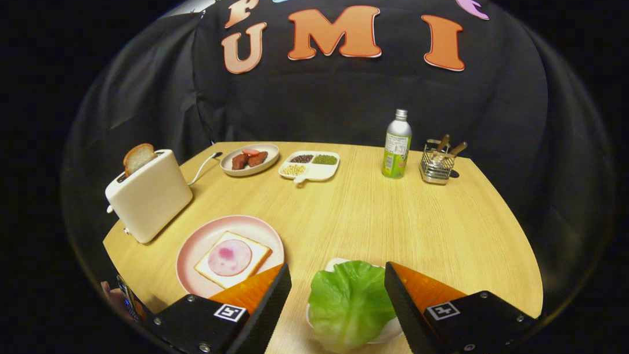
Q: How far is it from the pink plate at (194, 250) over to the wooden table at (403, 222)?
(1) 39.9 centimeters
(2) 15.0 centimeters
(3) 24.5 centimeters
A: 1
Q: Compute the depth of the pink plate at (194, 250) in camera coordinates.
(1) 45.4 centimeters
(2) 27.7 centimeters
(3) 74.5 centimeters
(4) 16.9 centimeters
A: 2
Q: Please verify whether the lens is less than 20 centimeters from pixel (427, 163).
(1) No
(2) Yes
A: 1
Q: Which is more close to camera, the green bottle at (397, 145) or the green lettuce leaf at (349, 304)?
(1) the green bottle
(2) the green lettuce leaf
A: 2
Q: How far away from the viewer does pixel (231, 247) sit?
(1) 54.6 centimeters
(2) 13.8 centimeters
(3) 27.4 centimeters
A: 3
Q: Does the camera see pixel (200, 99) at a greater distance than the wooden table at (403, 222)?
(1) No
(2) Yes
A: 2
